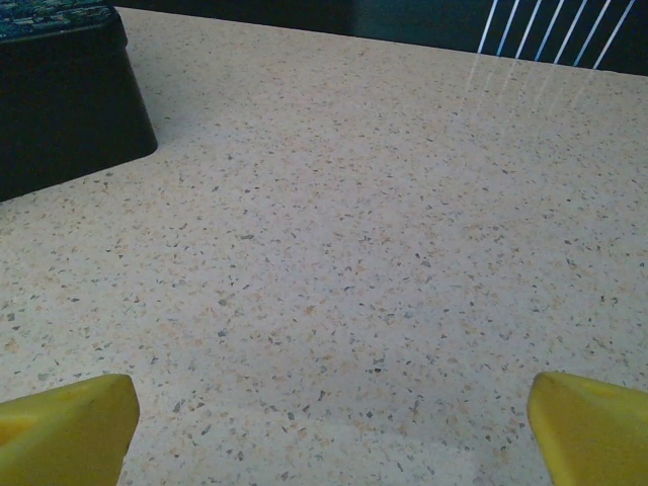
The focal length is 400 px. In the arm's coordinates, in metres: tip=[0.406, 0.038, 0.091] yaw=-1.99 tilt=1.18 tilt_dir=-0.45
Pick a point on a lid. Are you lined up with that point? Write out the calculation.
Lid: pixel (44, 32)
Spot straight below the gripper: (319, 472)
Gap right in the picture ≈ -0.142 m
Gap up in the picture ≈ 0.173 m
Picture right, in the arm's axes = (cos(yaw), sin(yaw)) = (cos(-1.99), sin(-1.99)) = (-0.407, -0.913)
Picture up, in the arm's axes = (-sin(yaw), cos(yaw)) = (0.913, -0.407)
Move = gap right · picture right + gap up · picture up = -0.142 · (-0.407, -0.913) + 0.173 · (0.913, -0.407) = (0.216, 0.059) m
Target = tip + move = (0.406, 0.038) + (0.216, 0.059) = (0.622, 0.097) m
Length of the move = √(0.216² + 0.059²) = 0.224 m
Lined up (within 0.02 m)? 0.224 ≥ 0.02, so no
